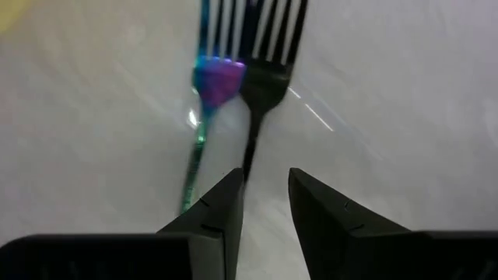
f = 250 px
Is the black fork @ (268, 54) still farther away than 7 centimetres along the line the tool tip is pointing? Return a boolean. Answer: False
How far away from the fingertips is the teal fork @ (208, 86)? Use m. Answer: ~0.055 metres
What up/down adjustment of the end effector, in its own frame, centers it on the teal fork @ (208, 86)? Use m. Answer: Up by 0.037 metres
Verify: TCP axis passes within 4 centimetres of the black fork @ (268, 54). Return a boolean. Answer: False
